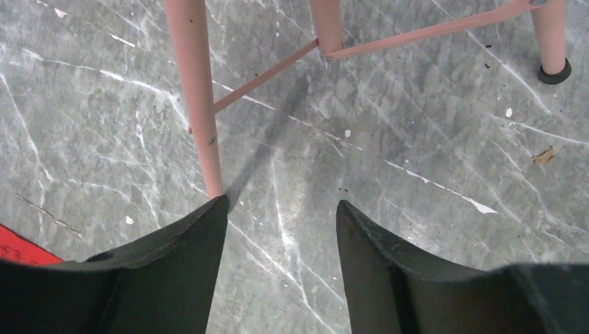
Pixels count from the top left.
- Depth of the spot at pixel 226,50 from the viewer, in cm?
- 31.0 cm.
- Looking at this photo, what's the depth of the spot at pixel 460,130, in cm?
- 27.2 cm.
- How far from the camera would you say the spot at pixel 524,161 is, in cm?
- 26.3 cm.
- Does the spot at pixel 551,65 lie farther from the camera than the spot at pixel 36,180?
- No.
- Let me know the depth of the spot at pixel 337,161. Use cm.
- 29.3 cm.
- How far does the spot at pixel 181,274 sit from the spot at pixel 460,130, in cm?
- 26.9 cm.
